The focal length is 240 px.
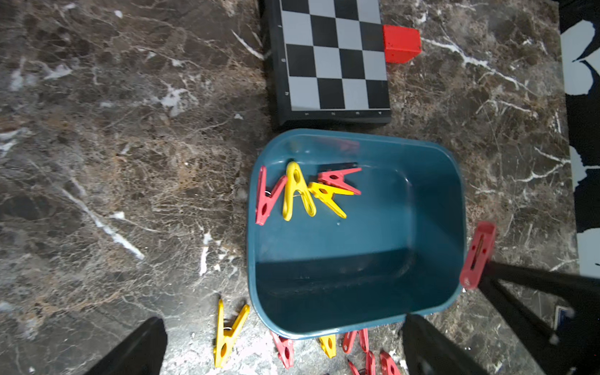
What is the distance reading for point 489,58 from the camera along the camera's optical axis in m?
0.434

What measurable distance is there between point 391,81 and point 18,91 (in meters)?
0.394

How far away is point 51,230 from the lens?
18.5 centimetres

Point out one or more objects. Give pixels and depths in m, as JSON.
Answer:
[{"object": "black-and-grey checkered board", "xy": [330, 45], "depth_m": 0.270}, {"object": "small red block", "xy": [400, 45], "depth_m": 0.313}]

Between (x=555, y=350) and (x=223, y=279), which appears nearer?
(x=555, y=350)

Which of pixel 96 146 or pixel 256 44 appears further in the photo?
pixel 256 44

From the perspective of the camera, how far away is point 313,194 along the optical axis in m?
0.277

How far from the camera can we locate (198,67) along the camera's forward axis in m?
0.239

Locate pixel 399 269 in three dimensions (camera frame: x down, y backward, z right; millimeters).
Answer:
(98, -323, 126)

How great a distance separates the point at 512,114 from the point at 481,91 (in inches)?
3.34

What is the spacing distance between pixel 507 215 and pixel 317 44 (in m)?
0.406

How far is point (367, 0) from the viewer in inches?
11.58

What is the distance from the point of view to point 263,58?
268 mm

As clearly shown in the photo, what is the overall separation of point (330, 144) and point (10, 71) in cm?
27.5

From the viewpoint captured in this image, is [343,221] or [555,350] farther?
[343,221]

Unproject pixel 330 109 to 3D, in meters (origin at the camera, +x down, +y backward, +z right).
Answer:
(-0.079, -0.267, 0.032)

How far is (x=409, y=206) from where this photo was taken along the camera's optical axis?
13.28 inches

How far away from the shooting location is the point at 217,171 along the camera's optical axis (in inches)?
9.51
